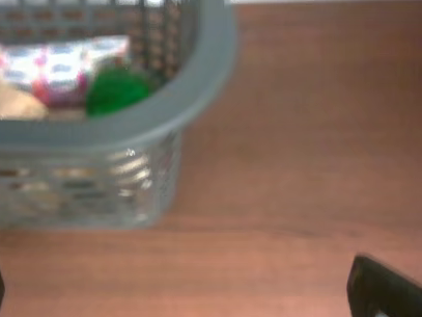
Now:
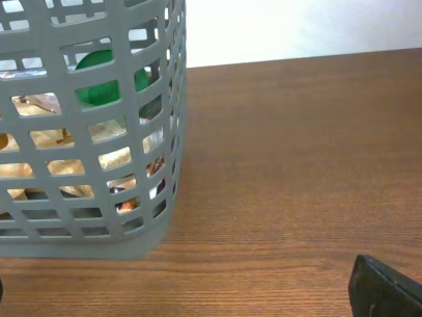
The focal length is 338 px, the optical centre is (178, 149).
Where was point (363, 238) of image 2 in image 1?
[303, 213]
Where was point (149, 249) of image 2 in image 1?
[150, 220]
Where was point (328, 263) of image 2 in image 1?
[276, 233]
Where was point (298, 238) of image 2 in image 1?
[258, 212]
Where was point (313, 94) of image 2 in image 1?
[288, 55]
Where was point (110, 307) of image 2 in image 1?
[127, 266]
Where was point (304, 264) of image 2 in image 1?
[260, 234]
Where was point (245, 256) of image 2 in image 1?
[220, 226]
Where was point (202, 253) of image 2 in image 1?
[189, 223]
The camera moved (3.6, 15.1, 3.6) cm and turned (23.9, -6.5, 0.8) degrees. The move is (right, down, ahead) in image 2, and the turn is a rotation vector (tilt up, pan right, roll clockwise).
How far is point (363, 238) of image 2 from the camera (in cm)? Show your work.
Match in image 1: (303, 213)
Lens distortion: small
With the camera's turn undone = (303, 213) rotated by (-23.9, 6.5, -0.8) degrees = (382, 389)
Disparity in y = 389 - 238 = 151 px
Pixels from centre = 389 - 149 = 240 px
Depth = (focal length × move down - pixels from centre × move ahead) / disparity = (338 × 15.1 - 240 × 3.6) / 151 = (5103.8 - 864) / 151 = 4239.8 / 151 = 28.1 cm
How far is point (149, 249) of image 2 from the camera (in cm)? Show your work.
Match in image 1: (150, 220)
Lens distortion: small
With the camera's turn undone = (150, 220) rotated by (-23.9, 6.5, -0.8) degrees = (190, 392)
Disparity in y = 392 - 249 = 143 px
Pixels from centre = 392 - 149 = 243 px
Depth = (focal length × move down - pixels from centre × move ahead) / disparity = (338 × 15.1 - 243 × 3.6) / 143 = (5103.8 - 874.8) / 143 = 4229 / 143 = 29.6 cm
